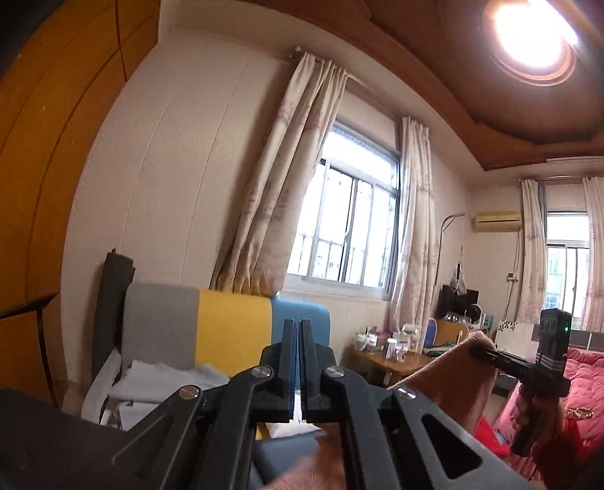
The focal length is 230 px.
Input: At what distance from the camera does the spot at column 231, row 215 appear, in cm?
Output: Around 133.3 cm
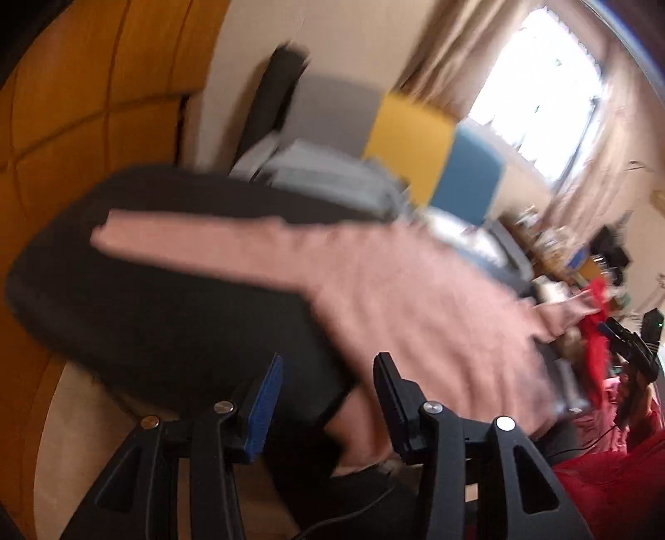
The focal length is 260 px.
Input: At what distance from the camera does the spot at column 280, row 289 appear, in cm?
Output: Around 34.6 cm
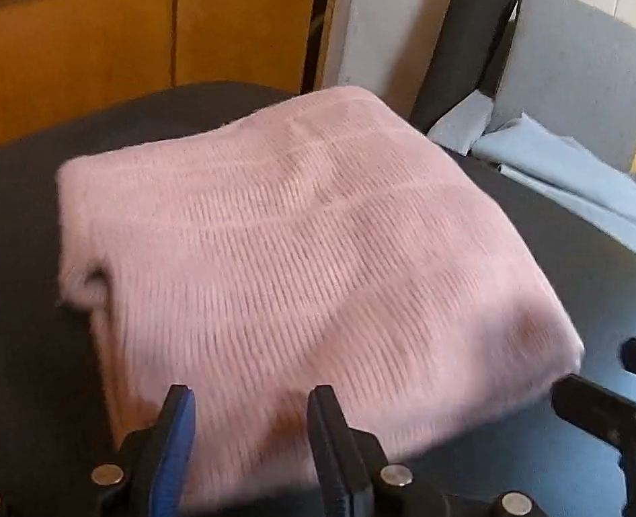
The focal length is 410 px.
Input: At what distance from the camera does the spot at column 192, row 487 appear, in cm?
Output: Around 12.2 cm
